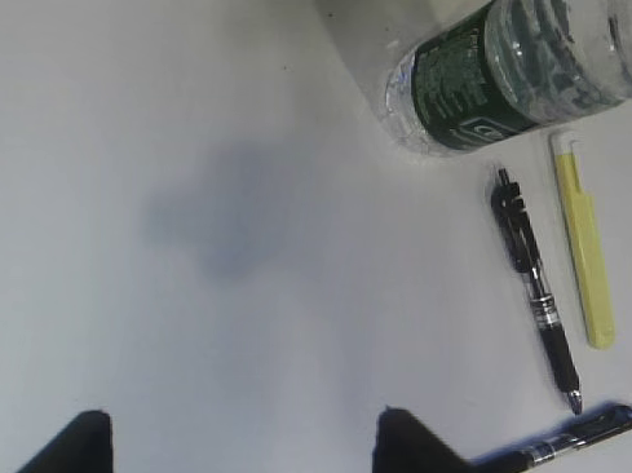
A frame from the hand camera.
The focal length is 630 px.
Prompt: Considering only the image's vertical axis, to reach the bottle at (524, 65), which way does the pen at (507, 200) need to move?
Response: Up.

Prompt: So, is the bottle at (524, 65) currently left of my fingers?
Response: No.

Prompt: Suppose the gripper extends 10 cm forward. Do the fingertips end up beyond the point level with the bottle at (524, 65)?
Response: No.

